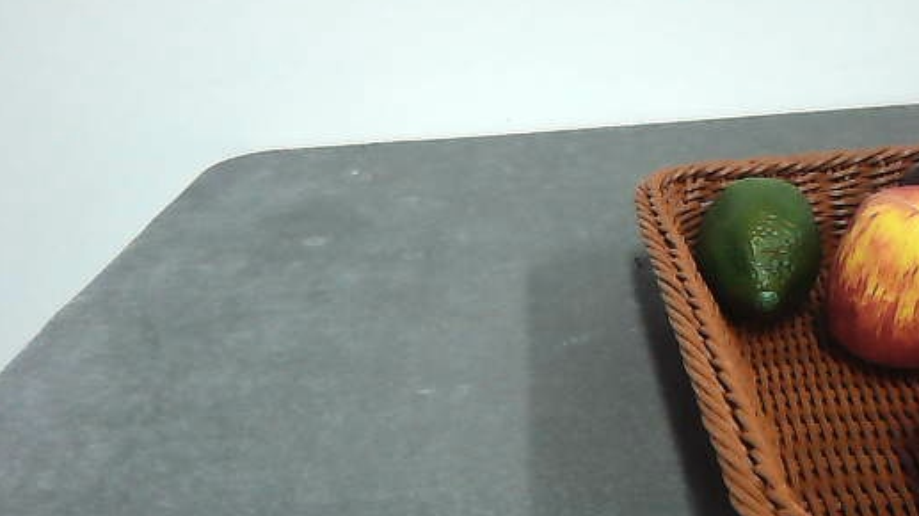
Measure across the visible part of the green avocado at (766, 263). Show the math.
Actual size ≈ 6.7 cm
Endpoints: (733, 183), (787, 313)
Apparent size = √((787 - 733)² + (313 - 183)²) = 141 px
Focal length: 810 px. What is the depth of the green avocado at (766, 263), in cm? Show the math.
Depth = focal length × actual size / apparent size = 810 × 6.7 / 141 = 38.5 cm
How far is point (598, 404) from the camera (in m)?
0.35
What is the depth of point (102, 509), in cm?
31.6
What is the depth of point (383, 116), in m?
0.69
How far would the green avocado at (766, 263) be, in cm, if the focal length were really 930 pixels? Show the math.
Depth = focal length × actual size / apparent size = 930 × 6.7 / 141 = 44.2 cm
